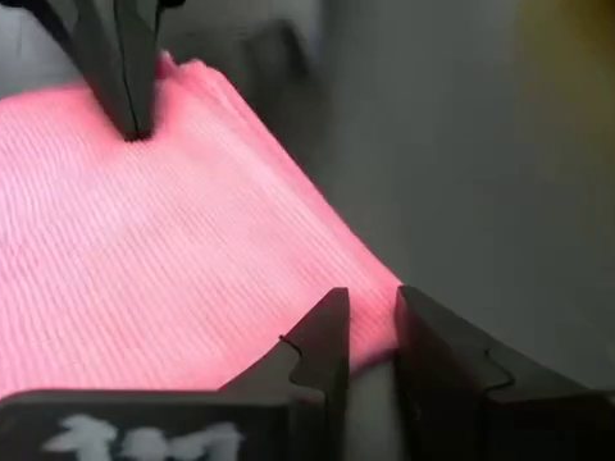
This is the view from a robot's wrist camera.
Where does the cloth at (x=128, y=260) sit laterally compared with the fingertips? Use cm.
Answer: Left by 7.4 centimeters
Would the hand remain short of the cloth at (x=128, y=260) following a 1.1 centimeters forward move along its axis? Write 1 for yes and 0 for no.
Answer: 1
